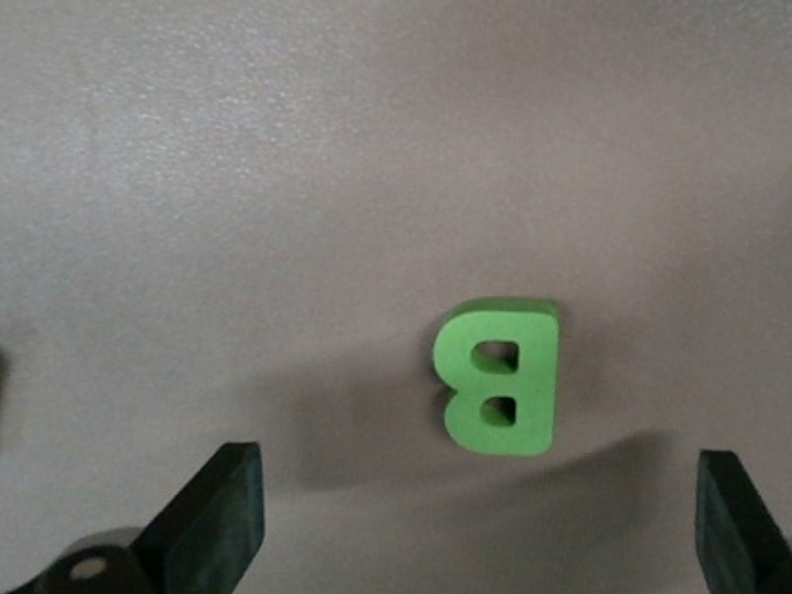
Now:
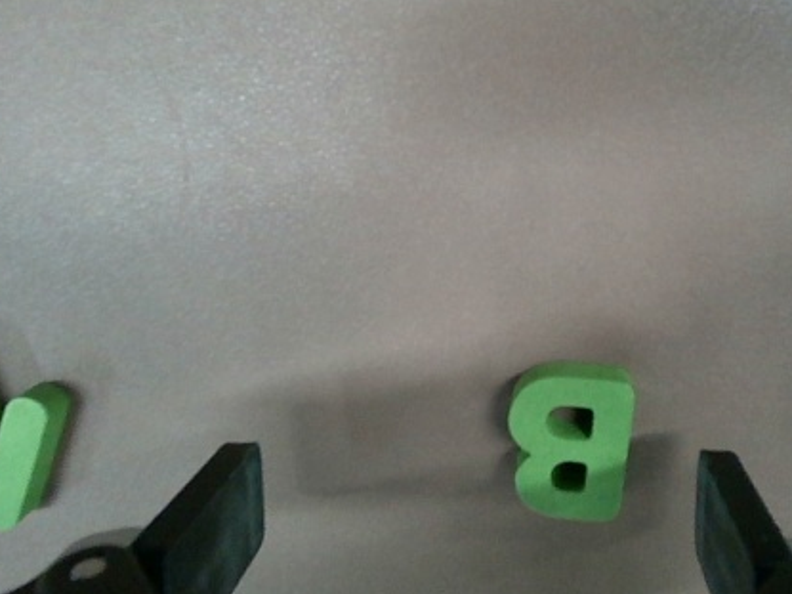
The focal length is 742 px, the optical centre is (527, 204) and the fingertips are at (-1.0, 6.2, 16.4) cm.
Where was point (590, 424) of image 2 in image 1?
[516, 358]
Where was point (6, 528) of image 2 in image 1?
out of view
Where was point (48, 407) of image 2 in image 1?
out of view
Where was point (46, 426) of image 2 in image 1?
out of view
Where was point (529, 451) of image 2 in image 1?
[456, 388]
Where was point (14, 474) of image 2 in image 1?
out of view
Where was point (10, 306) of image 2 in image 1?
out of view
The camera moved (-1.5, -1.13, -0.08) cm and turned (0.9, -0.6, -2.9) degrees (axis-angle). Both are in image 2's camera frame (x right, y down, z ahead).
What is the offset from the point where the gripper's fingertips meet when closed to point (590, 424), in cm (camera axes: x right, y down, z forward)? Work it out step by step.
In image 1: (516, 358)
Lens distortion: small
Without the rotation = (516, 358) rotated by (-0.9, 0.6, 2.9) degrees = (516, 370)
Disparity in x = 516 - 590 = -74 px
Pixels from centre = 516 - 527 = -11 px
Depth = (focal length × move right - pixels from centre × move ahead) / disparity = (742 × (-1.5) - (-11) × (-0.08)) / (-74) = (-1113 - 0.88) / (-74) = -1113.88 / (-74) = 15.1 cm
Right of the camera = (x - centre x) × depth / focal length = (590 - 527) × 15.1 / 742 = 1.3 cm
Down from the camera = (y - centre y) × depth / focal length = (424 - 204) × 15.1 / 742 = 4.5 cm
Offset = (right, down, depth) - fingertips = (1.3, 4.5, 15.1) - (-1.0, 6.2, 16.4) = (2.3, -1.7, -1.3) cm
Would closing now pinch that exact spot? no
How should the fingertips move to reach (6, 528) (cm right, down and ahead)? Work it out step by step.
In image 1: out of view, so can't triangulate
Depth by eye ≈ 15.5 cm
Right of the camera = (x - centre x) × depth / focal length = (6 - 527) × 15.5 / 742 = -10.9 cm
Down from the camera = (y - centre y) × depth / focal length = (528 - 204) × 15.5 / 742 = 6.8 cm
Offset = (right, down, depth) - fingertips = (-10.9, 6.8, 15.5) - (-1.0, 6.2, 16.4) = (-9.9, 0.6, -0.9) cm
Would closing now pinch that exact spot? no
